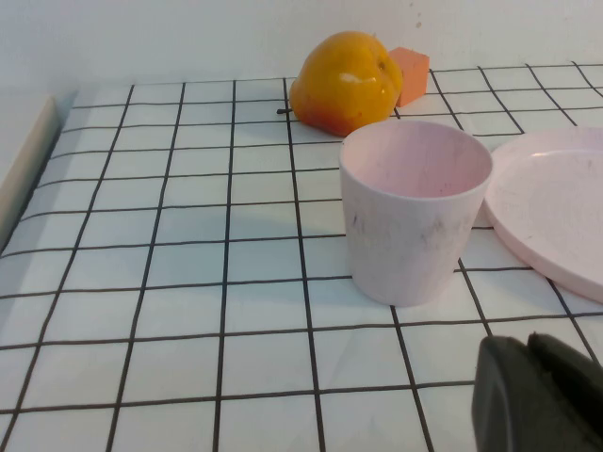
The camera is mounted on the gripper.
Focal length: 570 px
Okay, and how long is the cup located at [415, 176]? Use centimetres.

10.2 cm

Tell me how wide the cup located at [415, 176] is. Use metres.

0.066 m

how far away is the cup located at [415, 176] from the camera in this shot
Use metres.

0.338 m

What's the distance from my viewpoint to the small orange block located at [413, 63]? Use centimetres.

50.3 cm

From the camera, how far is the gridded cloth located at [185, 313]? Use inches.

12.8 in

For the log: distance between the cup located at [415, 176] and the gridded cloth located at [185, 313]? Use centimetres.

15.5 cm

